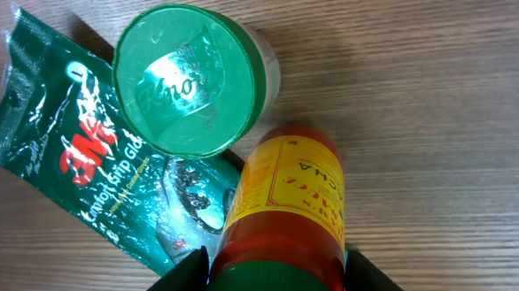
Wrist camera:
Moving straight along its axis, the tool tip reaches the level of the green glove packet @ (76,168) after 13 cm.
Moving straight along its axis, the tool tip reaches the level of the green-lidded jar @ (186,80) after 6 cm.
The alignment correction needed for the sauce bottle @ (288,189) in the end effector's frame is 0 cm right and 2 cm up.
The lateral and vertical move bringing the gripper in line with the green-lidded jar @ (186,80) is 4 cm left and 5 cm up.
To line the gripper up with the green glove packet @ (76,168), it needs to move 16 cm left.
